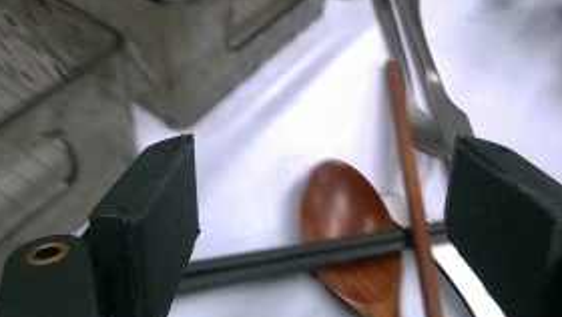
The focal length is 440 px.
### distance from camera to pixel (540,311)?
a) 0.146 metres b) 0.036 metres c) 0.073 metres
c) 0.073 metres

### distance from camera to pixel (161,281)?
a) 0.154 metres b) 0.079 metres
b) 0.079 metres

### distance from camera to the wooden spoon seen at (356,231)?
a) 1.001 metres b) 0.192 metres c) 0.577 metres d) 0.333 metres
b) 0.192 metres

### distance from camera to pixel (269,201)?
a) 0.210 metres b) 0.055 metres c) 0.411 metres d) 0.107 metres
a) 0.210 metres

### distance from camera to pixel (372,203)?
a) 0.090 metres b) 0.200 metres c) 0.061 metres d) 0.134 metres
b) 0.200 metres

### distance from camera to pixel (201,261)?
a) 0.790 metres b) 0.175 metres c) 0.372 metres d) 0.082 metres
b) 0.175 metres

